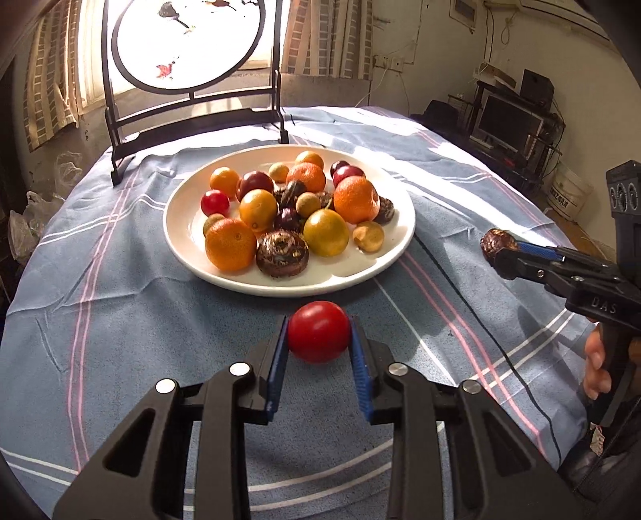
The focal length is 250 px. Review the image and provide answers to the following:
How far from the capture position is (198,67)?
0.313 meters

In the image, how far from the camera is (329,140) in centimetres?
45.7

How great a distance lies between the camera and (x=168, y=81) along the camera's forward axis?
299 millimetres

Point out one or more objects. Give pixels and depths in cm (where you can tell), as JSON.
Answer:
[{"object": "tabletop", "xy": [100, 280]}, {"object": "red plum", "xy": [318, 337], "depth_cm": 10.1}, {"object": "white plate", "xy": [188, 248], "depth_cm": 19.3}, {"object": "round-screen stand", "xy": [192, 100], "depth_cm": 35.2}]

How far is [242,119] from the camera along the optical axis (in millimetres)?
430

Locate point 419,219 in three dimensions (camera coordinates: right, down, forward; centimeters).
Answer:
(12.4, -5.3, 28.0)

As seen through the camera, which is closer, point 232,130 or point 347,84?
point 232,130

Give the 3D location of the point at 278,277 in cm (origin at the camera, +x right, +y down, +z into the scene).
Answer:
(-3.1, 1.1, 18.9)

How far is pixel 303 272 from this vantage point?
0.200 m

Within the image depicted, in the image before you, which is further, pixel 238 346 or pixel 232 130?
pixel 232 130

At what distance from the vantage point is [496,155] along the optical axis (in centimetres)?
84.9

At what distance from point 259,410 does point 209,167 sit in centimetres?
29.5

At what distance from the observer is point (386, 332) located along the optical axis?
174 millimetres

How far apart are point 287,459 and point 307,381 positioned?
0.054 m

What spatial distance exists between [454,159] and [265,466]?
23.28 inches

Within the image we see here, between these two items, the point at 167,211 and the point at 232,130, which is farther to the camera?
the point at 232,130

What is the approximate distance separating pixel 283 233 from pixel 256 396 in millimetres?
147

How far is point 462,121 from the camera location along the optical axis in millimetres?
1135
